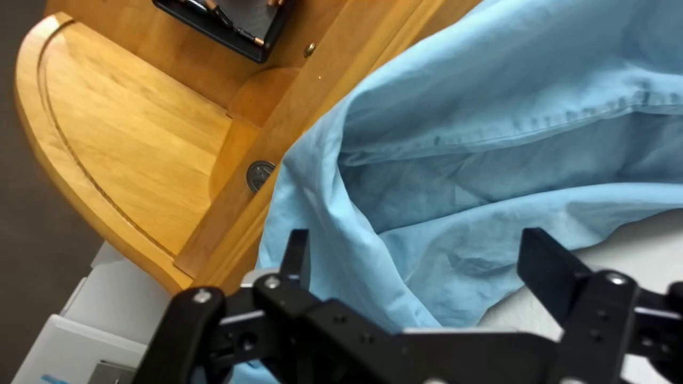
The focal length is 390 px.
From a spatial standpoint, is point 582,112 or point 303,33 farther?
point 303,33

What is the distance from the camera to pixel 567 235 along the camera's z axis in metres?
0.29

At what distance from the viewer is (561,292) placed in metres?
0.13

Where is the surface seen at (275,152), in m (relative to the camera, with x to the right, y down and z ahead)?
(-0.054, -0.033, 0.307)

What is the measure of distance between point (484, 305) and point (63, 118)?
485 millimetres

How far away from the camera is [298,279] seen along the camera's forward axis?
4.89 inches

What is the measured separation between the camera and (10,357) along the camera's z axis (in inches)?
78.06

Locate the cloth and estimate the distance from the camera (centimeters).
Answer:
[470, 154], 27.9 centimeters

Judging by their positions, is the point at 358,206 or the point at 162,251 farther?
the point at 162,251

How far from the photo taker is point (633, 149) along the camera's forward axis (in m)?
0.27

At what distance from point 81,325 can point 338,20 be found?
115.7cm

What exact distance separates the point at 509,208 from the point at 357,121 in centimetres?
13.1

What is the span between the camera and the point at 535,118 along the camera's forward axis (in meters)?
0.25

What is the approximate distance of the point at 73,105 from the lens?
1.523 ft

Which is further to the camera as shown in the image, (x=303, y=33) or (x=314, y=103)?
(x=303, y=33)

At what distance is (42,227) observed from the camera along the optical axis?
1.55 m

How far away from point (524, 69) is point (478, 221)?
0.11m

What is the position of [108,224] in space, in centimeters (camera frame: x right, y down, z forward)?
(-22.9, 2.9, 38.1)
